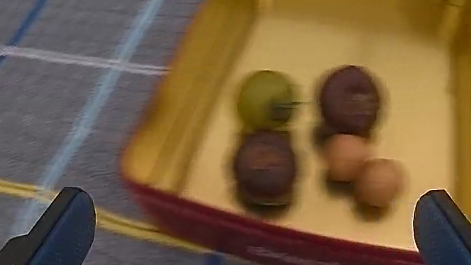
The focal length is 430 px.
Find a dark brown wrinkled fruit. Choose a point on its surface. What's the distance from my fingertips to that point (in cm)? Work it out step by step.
Where the fingertips would meet: pixel (251, 183), depth ≈ 13.1 cm
Dark brown wrinkled fruit: pixel (349, 101), depth ≈ 22.8 cm
Forward = object depth - fingertip depth = 22.8 - 13.1 = 9.7 cm
Right of the fingertips ≈ 5.3 cm
Down from the fingertips ≈ -1.8 cm
Distance = sqrt(forward^2 + right^2 + down^2) = sqrt(9.7^2 + 5.3^2 + (-1.8)^2) = 11.2 cm
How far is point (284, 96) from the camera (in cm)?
22.5
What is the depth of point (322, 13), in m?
0.319
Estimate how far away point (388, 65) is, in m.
0.282
